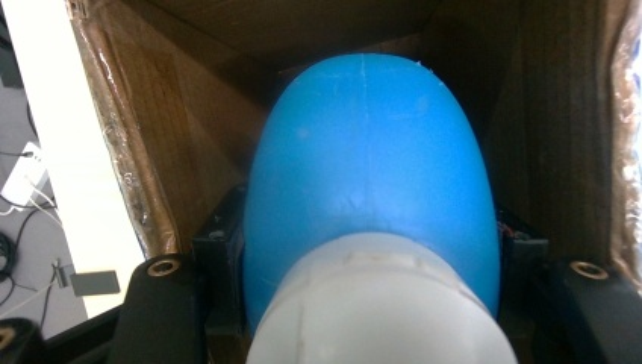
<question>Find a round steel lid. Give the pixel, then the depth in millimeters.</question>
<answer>no round steel lid visible</answer>
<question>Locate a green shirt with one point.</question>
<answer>not found</answer>
<question>Work out how far the box at <190, 114> is from the camera's viewpoint. In millimeters, please. Digits only.</question>
<answer>94</answer>
<question>What distance separates the point at <26, 200> from the camera, in millimeters? Digits only.</question>
<answer>1045</answer>
